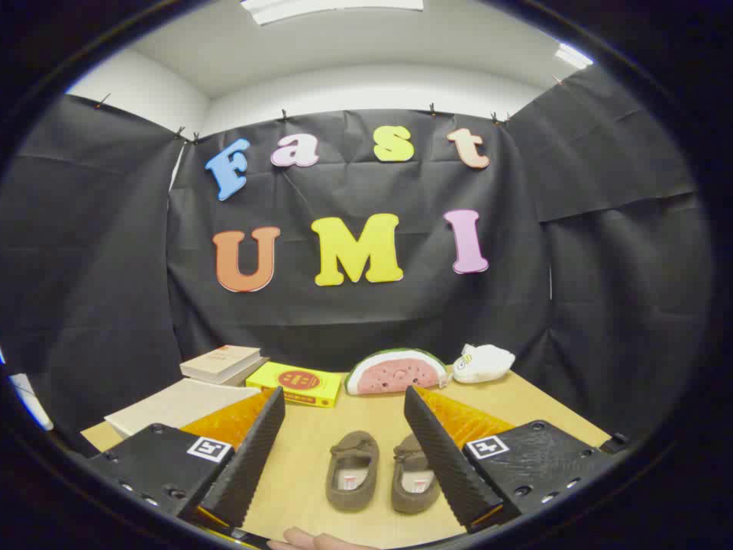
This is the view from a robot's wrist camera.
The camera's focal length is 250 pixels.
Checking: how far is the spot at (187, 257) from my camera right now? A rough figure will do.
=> 987 millimetres
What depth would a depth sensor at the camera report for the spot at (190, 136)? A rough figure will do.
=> 1070 millimetres
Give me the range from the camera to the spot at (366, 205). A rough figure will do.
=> 1024 millimetres
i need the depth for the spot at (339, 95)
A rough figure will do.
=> 1105 millimetres
